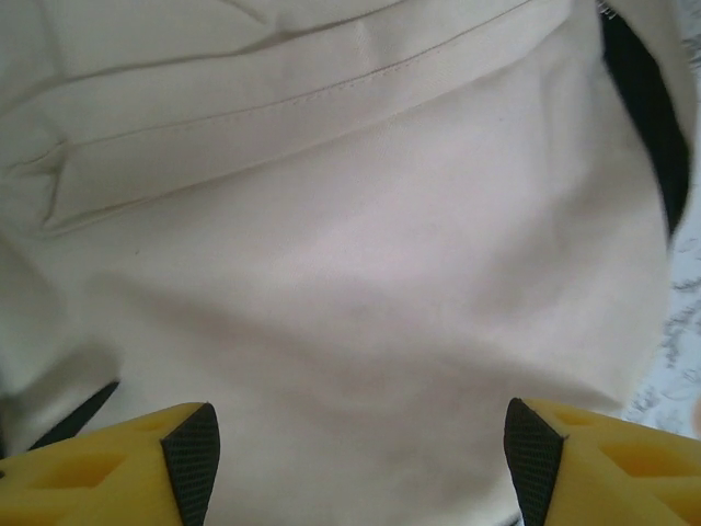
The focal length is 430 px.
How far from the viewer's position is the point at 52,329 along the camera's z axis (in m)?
0.161

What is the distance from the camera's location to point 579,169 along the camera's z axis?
0.656 ft

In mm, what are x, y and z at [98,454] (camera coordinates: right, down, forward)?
(-43, 32, 71)

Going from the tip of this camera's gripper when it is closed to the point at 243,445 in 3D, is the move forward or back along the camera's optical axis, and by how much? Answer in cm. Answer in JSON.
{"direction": "forward", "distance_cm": 6.9}

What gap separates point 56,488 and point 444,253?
157 mm

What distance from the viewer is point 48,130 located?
0.456ft

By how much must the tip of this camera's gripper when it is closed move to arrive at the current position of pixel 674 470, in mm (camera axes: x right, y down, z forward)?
(47, -3, -29)

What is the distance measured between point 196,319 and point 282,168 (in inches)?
2.64

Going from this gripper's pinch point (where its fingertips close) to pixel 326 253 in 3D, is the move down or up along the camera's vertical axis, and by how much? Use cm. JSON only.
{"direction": "up", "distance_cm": 3.8}

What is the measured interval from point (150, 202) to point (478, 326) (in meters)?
0.147

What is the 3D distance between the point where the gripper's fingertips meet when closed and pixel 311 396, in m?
0.084

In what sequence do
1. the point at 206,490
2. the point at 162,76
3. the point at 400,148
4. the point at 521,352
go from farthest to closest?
the point at 521,352
the point at 400,148
the point at 162,76
the point at 206,490

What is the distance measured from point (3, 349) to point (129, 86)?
11.2cm

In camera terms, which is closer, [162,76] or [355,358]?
[162,76]

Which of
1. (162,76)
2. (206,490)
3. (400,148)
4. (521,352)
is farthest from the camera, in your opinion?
(521,352)

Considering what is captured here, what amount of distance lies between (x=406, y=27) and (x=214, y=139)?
0.273 ft

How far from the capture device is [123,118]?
0.468 feet

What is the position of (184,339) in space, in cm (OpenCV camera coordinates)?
(-6.4, 2.9, 16.1)

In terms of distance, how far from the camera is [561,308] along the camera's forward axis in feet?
0.640

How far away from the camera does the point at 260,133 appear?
0.157 metres

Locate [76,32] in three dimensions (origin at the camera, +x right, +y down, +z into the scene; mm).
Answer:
(-94, -78, 143)

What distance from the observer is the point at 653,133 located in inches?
7.75

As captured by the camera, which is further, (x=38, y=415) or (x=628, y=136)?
(x=628, y=136)

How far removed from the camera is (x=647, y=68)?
0.636 ft

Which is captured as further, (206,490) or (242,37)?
(242,37)

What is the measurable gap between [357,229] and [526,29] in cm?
10.8

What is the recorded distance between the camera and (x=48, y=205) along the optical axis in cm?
14.8
